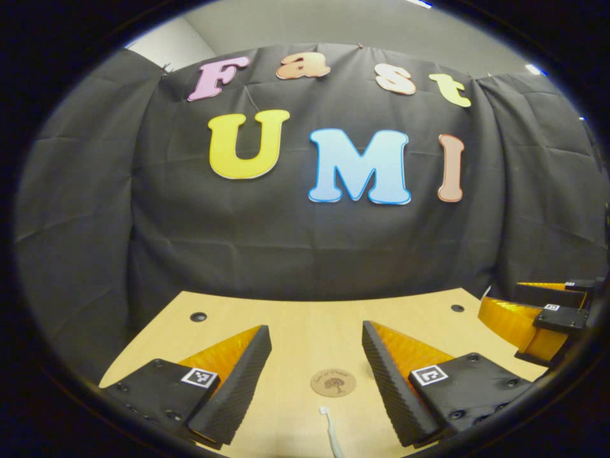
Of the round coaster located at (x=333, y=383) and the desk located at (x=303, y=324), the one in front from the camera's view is the round coaster.
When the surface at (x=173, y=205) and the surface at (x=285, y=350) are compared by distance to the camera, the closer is the surface at (x=285, y=350).
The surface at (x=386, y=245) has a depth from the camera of 76.8 cm.
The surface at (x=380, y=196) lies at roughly 73.2 cm from the camera.
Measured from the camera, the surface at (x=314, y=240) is 77.1 cm away.
